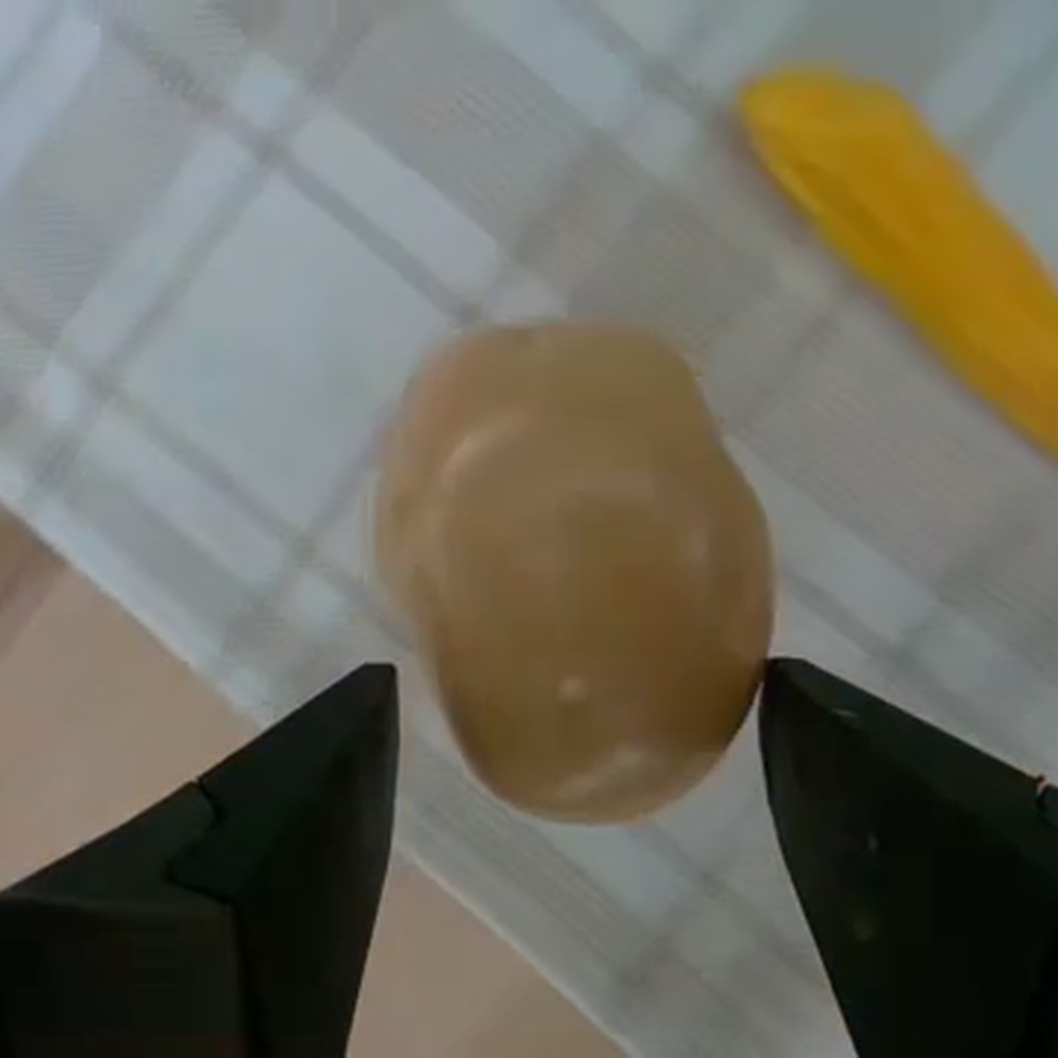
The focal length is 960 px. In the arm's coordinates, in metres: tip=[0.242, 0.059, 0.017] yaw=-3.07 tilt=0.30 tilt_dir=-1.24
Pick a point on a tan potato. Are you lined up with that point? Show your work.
Tan potato: at (574, 568)
Going straight down, the gripper lands at: (558, 704)
Offset right in the picture ≈ 0.001 m
Offset up in the picture ≈ 0.017 m
Picture right, in the arm's axes = (cos(yaw), sin(yaw)) = (cos(-3.07), sin(-3.07)) = (-0.997, -0.072)
Picture up, in the arm's axes = (-sin(yaw), cos(yaw)) = (0.072, -0.997)
Move = offset right * picture right + offset up * picture up = 0.001 * (-0.997, -0.072) + 0.017 * (0.072, -0.997) = (0.000, -0.017) m
New position = tip + move = (0.242, 0.059) + (0.000, -0.017) = (0.242, 0.042) m
Distance to move = sqrt(0.000^2 + (-0.017)^2) = 0.017 m
Lined up (within 0.02 m)? 0.017 < 0.02, so yes
